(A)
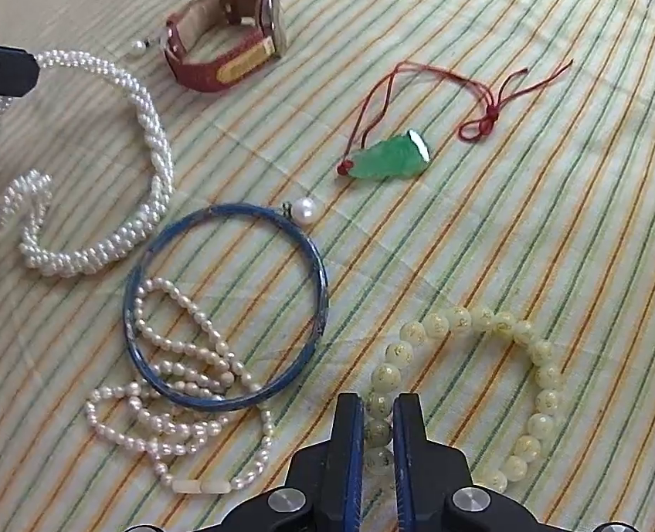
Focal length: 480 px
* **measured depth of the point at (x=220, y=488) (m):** 0.124
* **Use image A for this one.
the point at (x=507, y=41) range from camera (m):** 0.190
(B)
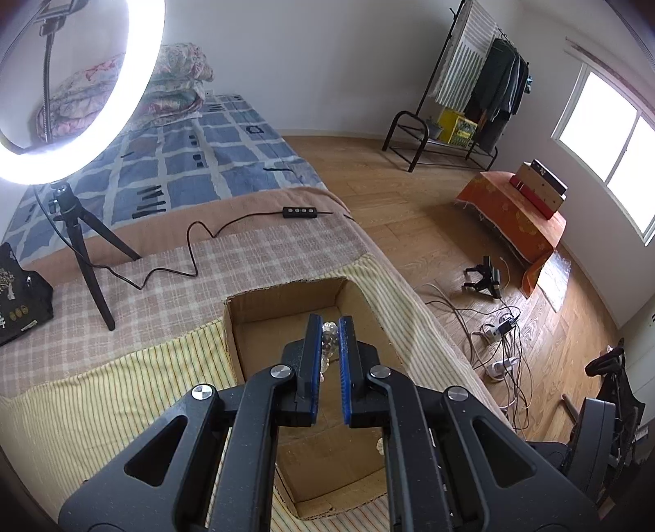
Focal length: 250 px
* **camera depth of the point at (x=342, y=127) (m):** 1.718
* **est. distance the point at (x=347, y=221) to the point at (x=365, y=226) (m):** 0.582
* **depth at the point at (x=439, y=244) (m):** 1.134
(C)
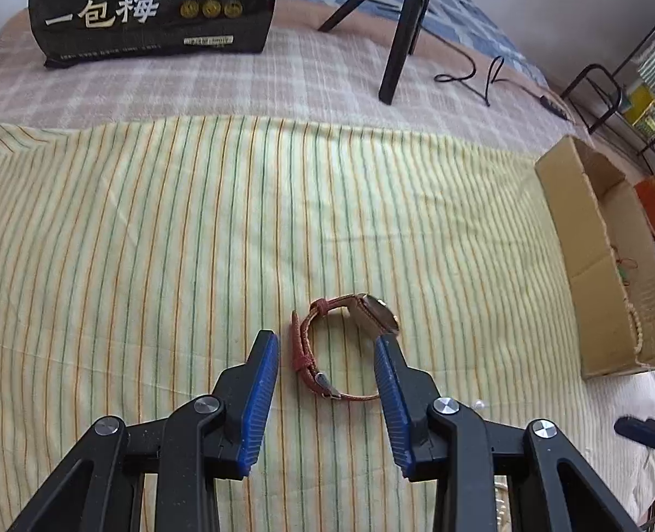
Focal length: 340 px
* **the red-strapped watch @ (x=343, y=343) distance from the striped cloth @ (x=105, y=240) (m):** 0.149
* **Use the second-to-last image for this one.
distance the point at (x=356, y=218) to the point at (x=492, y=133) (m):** 1.762
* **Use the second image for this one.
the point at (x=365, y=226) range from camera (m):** 1.066
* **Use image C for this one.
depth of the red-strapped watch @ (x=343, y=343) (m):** 0.184
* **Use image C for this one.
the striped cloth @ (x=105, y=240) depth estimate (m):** 0.162
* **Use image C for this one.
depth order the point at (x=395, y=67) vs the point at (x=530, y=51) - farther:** point at (x=530, y=51)
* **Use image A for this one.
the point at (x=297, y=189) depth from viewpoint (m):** 0.164
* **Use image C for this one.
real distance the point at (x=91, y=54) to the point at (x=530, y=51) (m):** 2.116
